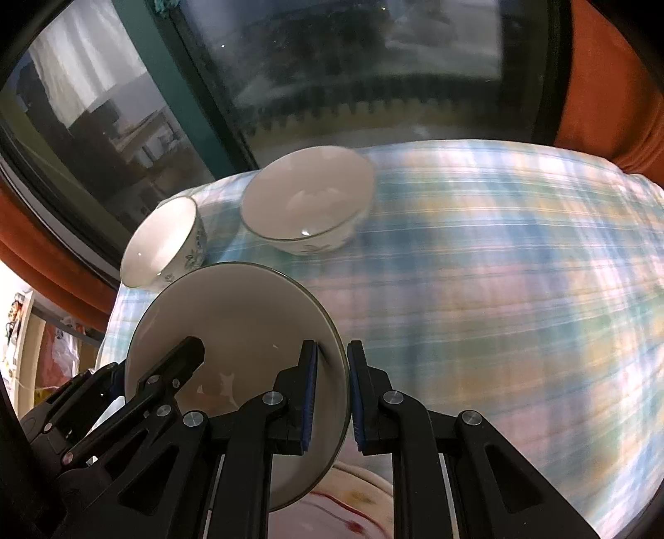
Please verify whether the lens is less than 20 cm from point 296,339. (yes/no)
Yes
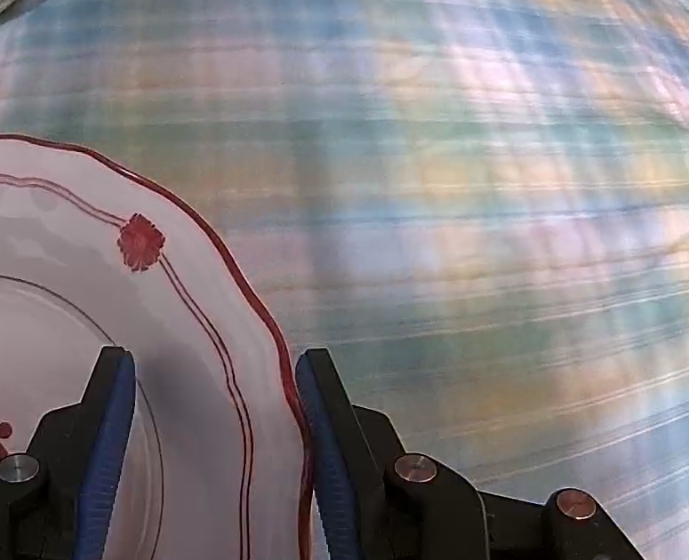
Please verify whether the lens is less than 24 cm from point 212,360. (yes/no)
Yes
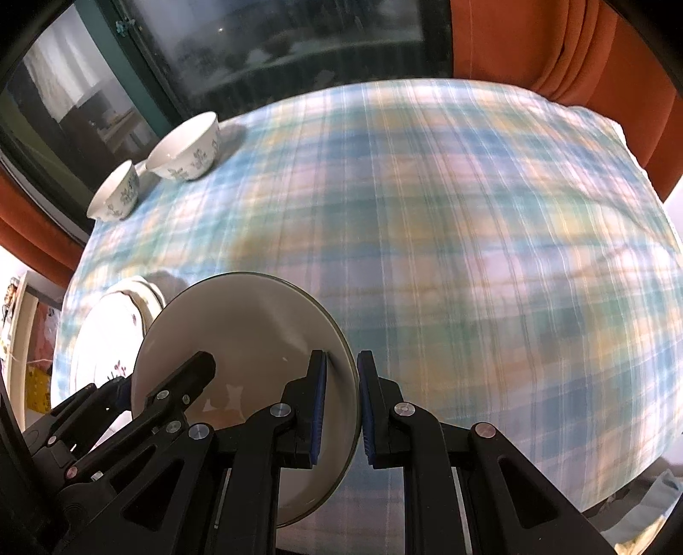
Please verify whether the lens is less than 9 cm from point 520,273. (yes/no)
No
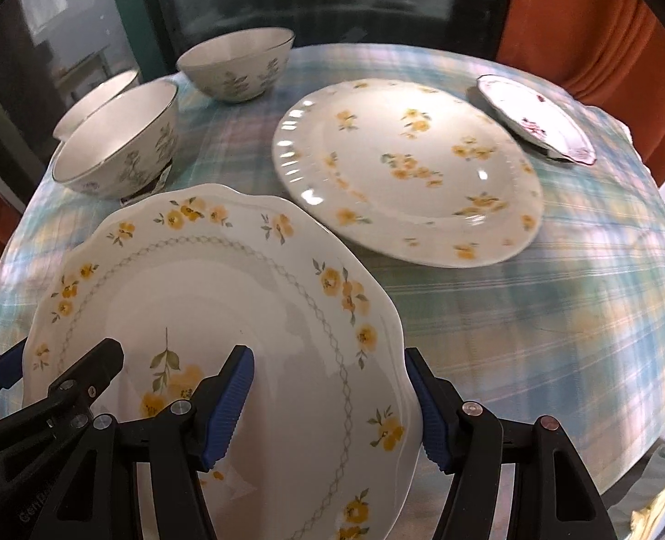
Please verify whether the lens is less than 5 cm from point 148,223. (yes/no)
No
